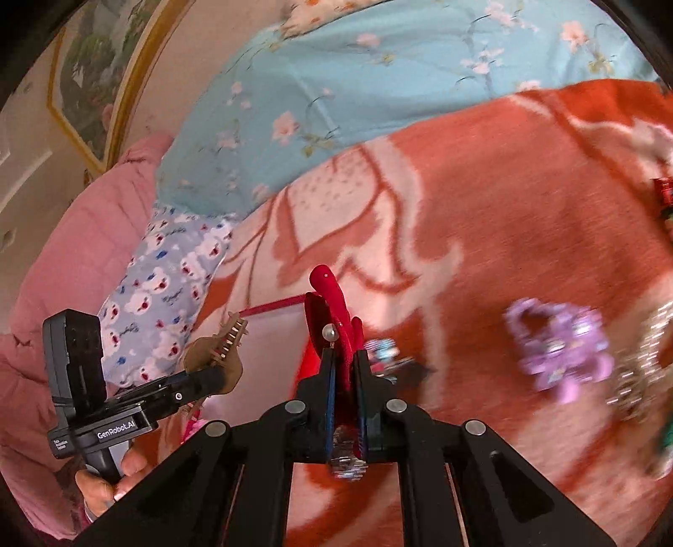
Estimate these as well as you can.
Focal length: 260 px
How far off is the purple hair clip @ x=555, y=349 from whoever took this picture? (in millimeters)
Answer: Estimated at 113 millimeters.
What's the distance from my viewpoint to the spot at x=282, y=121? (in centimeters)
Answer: Somewhere near 40.1 centimeters.
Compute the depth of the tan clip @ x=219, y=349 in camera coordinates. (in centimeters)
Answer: About 19.9 centimeters.
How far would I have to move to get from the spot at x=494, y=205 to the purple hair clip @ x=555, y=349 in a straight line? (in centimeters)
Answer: Around 17.5 centimeters.
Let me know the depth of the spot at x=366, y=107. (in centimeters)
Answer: 35.0 centimeters from the camera.
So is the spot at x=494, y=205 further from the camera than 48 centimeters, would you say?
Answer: No
